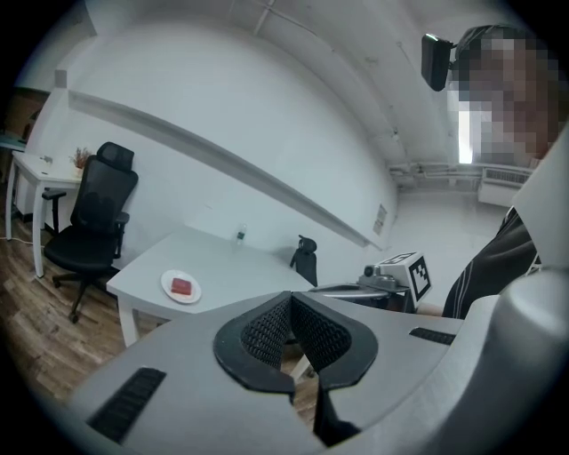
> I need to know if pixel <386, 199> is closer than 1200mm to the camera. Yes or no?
No
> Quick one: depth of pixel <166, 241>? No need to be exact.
Around 57cm
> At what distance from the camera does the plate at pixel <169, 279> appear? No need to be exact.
Around 33cm
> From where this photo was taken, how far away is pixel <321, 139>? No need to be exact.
Around 132cm
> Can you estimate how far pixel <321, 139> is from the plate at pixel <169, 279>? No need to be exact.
Around 168cm
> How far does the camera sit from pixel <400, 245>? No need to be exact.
Around 223cm
